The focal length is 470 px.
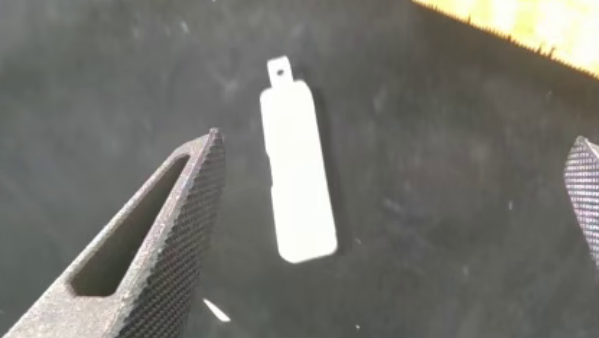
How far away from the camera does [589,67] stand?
280 mm

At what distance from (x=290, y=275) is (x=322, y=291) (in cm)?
2.4

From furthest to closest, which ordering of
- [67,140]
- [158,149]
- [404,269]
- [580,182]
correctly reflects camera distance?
1. [67,140]
2. [158,149]
3. [404,269]
4. [580,182]

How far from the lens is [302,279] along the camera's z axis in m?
0.306

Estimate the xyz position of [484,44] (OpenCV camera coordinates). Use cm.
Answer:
(13.1, -8.8, 31.8)

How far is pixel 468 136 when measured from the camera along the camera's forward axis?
0.299 m

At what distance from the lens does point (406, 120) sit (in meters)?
0.318

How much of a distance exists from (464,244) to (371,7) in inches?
7.70

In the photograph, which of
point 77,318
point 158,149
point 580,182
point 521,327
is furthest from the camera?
point 158,149

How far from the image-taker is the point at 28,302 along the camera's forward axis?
37.4 centimetres

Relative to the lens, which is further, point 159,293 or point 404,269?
point 404,269

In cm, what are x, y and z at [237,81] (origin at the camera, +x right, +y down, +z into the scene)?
(-4.7, -6.9, 37.9)

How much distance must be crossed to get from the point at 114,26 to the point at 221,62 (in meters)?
0.128

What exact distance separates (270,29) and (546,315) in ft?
0.949

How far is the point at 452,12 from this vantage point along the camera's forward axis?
13.03 inches

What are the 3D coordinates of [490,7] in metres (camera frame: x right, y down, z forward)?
(0.126, -0.106, 0.296)

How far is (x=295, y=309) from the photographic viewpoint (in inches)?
11.82

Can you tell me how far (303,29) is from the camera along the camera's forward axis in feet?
1.230

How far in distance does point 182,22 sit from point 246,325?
264 millimetres

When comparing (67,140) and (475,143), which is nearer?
(475,143)

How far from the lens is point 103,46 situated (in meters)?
0.447

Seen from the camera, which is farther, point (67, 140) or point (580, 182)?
point (67, 140)

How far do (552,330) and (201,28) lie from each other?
35.0 cm
